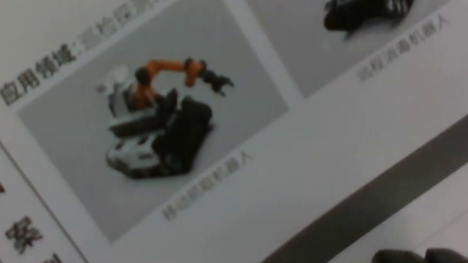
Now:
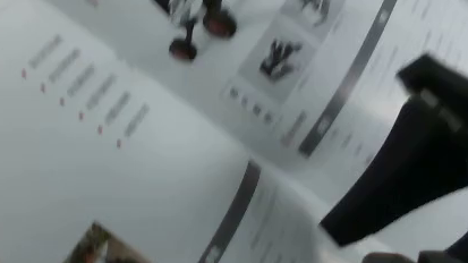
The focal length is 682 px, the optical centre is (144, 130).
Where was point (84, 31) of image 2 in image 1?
out of view
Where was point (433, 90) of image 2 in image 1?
moved
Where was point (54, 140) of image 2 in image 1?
out of view
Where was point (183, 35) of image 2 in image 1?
out of view
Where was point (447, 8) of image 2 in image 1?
out of view
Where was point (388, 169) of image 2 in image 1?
moved
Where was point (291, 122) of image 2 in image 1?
out of view
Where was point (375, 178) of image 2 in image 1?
moved
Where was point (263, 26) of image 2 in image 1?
out of view
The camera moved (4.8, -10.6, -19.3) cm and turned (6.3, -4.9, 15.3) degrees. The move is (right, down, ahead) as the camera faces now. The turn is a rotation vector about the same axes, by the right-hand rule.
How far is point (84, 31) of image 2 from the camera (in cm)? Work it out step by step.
Match in image 1: out of view, so can't triangulate
Depth by eye ≈ 37.9 cm
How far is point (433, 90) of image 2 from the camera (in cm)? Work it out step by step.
Match in image 1: it moved, so can't triangulate
Depth by eye ≈ 31.4 cm
